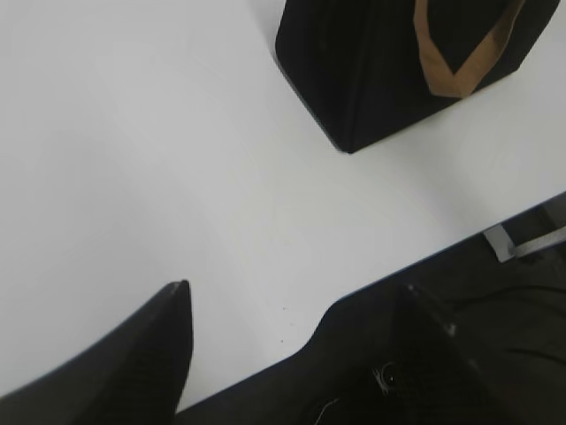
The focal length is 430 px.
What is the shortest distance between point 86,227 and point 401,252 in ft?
0.90

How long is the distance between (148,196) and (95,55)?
176 mm

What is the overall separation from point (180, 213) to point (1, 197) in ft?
0.50

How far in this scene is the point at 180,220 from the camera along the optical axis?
38.1cm

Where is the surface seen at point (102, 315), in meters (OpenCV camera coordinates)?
(-0.140, 0.091, 0.340)

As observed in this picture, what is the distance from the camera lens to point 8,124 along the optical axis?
0.41 m

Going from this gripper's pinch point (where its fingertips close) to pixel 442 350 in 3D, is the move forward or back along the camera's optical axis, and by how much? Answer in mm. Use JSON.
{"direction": "back", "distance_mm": 35}

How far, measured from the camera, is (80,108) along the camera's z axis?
42.3 cm

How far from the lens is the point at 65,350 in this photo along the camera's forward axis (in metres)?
0.33

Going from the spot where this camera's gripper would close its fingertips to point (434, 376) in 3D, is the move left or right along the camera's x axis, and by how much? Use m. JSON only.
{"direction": "right", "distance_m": 0.029}

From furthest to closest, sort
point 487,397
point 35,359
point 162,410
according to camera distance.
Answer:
point 35,359, point 162,410, point 487,397

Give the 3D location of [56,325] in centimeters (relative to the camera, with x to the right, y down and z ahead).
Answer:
(-17.2, 9.7, 33.4)

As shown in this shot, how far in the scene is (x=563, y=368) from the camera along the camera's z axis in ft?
3.11

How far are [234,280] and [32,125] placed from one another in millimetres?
242

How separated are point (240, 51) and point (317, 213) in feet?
0.68

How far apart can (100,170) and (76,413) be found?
0.36 m

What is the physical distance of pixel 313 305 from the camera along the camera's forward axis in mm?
359

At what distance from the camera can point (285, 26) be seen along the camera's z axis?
432 millimetres

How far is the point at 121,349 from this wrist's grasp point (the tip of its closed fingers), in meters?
0.05

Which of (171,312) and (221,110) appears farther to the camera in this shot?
(221,110)

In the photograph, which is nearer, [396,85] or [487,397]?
[487,397]

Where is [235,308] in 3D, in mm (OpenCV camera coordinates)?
(-38, 89, 352)

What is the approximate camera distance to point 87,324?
336mm

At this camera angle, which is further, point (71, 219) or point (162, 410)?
point (71, 219)

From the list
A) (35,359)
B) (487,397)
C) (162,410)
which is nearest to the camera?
(487,397)

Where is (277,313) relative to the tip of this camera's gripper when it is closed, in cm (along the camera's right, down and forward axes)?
(-0.7, 6.2, 23.3)

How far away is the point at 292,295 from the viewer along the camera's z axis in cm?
36.1
